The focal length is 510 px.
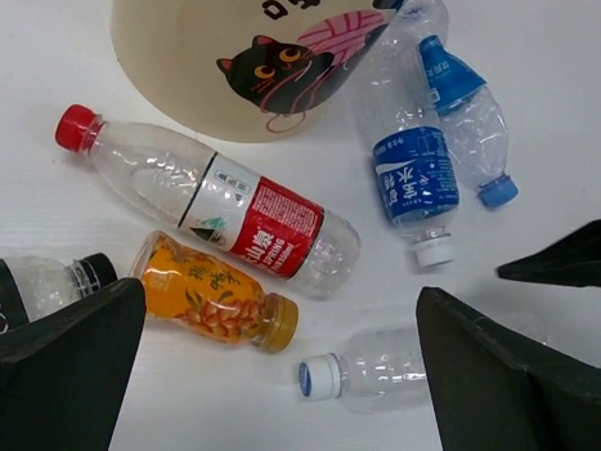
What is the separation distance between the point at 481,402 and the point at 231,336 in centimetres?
25.1

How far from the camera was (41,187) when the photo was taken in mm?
358

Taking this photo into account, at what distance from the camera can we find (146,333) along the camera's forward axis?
0.355 metres

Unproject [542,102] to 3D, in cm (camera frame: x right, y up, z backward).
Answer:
(28.3, 14.4, -59.3)

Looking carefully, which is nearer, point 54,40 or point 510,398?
point 510,398

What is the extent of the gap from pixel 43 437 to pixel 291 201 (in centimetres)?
27.9

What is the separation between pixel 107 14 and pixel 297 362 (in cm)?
32.2

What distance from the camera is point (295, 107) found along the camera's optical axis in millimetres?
394

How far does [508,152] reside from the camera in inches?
21.48

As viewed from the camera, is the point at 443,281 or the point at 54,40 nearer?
the point at 54,40

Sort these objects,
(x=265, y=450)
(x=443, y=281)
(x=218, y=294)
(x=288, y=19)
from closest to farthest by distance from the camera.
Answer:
1. (x=288, y=19)
2. (x=218, y=294)
3. (x=265, y=450)
4. (x=443, y=281)

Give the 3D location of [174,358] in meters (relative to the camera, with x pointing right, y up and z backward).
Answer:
(-0.090, -0.095, -0.357)

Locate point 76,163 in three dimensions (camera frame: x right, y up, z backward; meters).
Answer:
(-0.165, 0.046, -0.372)

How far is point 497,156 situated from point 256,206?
27.0 centimetres

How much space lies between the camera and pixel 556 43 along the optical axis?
63.8cm

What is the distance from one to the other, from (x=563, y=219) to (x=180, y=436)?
44.6cm

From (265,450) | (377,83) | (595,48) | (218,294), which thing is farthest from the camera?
(595,48)

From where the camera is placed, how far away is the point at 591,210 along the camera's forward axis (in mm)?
567

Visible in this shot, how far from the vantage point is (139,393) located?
13.46 inches

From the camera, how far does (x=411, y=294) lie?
1.465 ft

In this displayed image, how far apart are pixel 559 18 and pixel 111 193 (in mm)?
606

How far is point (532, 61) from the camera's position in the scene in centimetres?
60.9

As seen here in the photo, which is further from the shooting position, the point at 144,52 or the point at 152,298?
the point at 144,52
